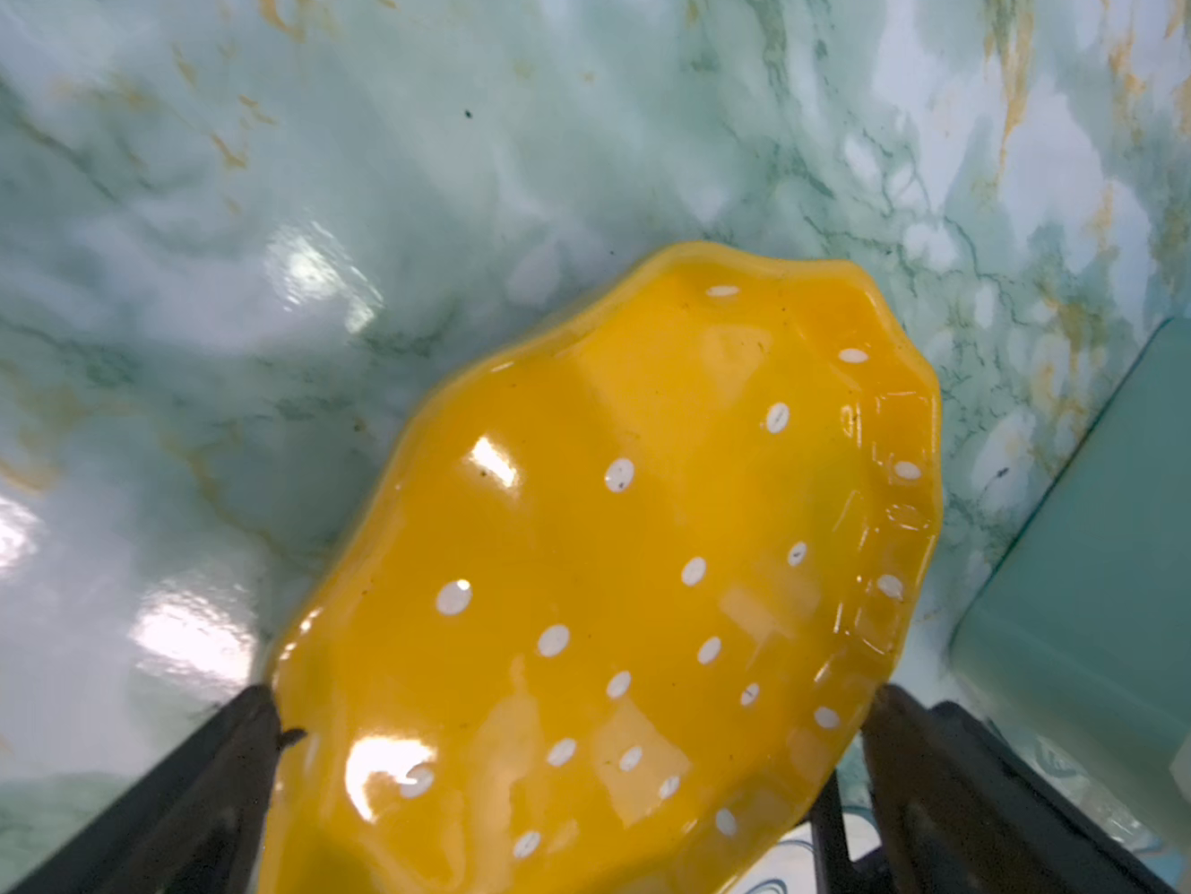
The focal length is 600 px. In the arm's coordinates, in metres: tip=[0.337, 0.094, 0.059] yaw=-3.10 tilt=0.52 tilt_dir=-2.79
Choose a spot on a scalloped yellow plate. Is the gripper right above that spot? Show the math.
Scalloped yellow plate: pixel (593, 646)
Going straight down, the gripper lands at: (470, 574)
Error right in the image: about 0.032 m
Error up in the image: about -0.031 m
Image right, in the arm's axes = (cos(yaw), sin(yaw)) = (cos(-3.10), sin(-3.10)) = (-0.999, -0.042)
Image up, in the arm's axes = (-sin(yaw), cos(yaw)) = (0.042, -0.999)
Move = error right * image right + error up * image up = 0.032 * (-0.999, -0.042) + (-0.031) * (0.042, -0.999) = (-0.033, 0.030) m
Goal = tip + move = (0.337, 0.094) + (-0.033, 0.030) = (0.304, 0.124) m
Length of the move = sqrt((-0.033)^2 + 0.030^2) = 0.045 m
Lined up (within 0.02 m)? 0.045 >= 0.02, so no
